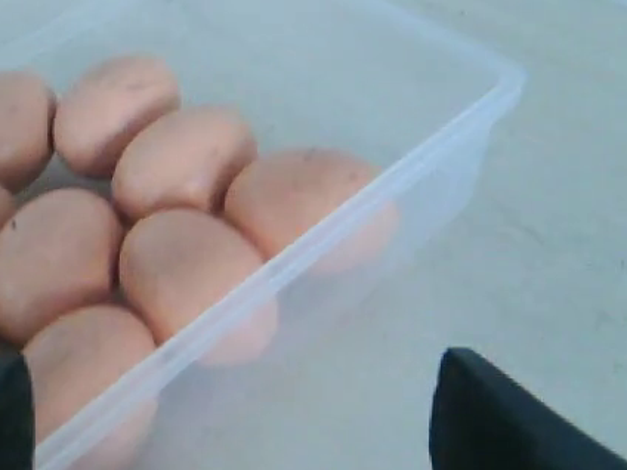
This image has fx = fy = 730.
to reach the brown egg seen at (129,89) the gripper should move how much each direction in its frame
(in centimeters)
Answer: 3.8 centimeters left, 1.7 centimeters up and 17.6 centimeters forward
